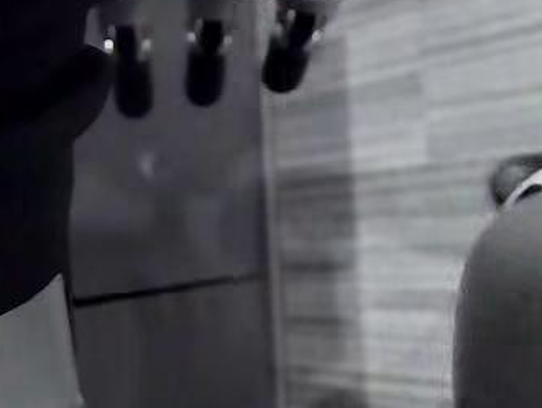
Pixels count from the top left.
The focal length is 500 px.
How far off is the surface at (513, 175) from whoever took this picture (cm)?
55.6 centimeters
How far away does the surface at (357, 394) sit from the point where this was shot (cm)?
63.7 centimeters
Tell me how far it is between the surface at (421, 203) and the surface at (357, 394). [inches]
9.8 inches
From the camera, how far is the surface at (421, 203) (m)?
0.599 meters
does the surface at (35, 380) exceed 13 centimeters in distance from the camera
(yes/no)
no
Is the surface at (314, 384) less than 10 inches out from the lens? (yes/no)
no
